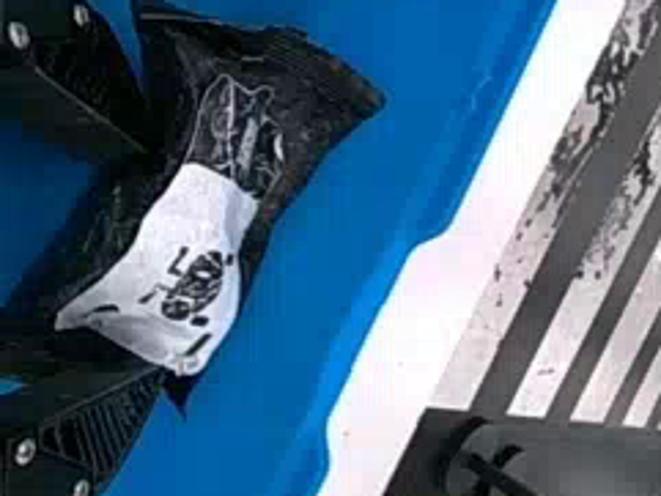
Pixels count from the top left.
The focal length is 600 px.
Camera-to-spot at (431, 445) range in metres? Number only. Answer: 2.03
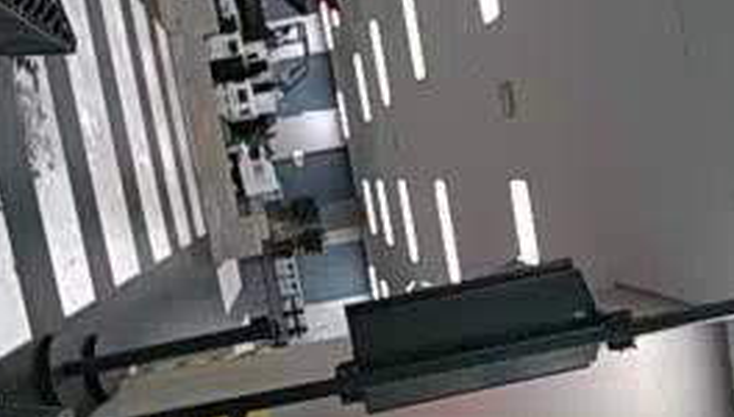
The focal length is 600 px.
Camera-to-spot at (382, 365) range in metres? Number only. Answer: 1.71
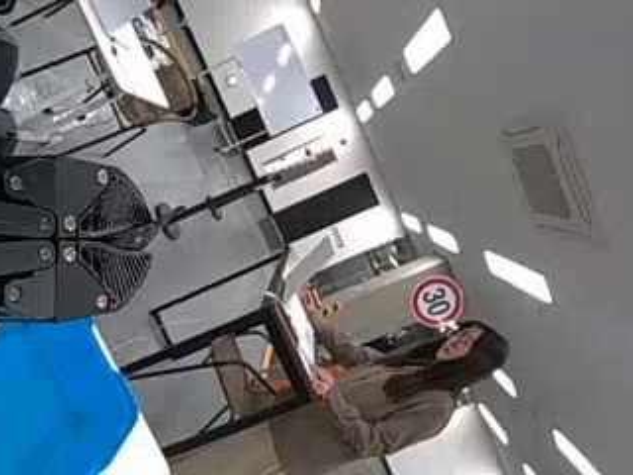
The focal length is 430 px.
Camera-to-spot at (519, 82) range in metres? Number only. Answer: 2.97
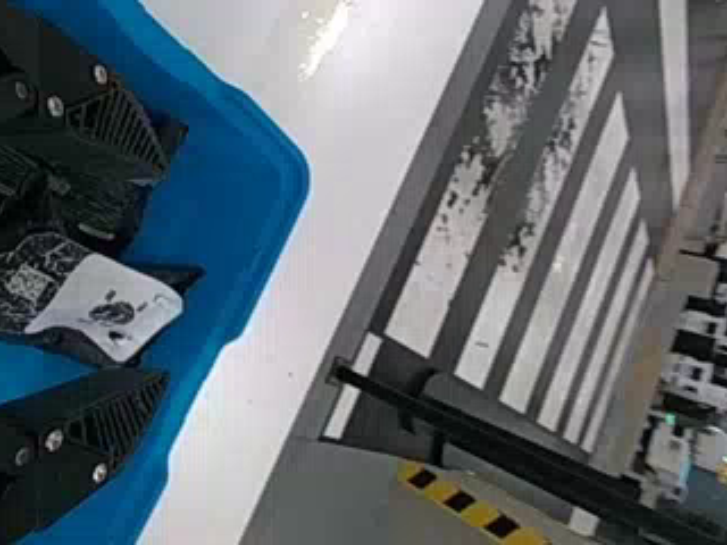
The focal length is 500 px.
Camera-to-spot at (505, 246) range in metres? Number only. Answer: 2.59
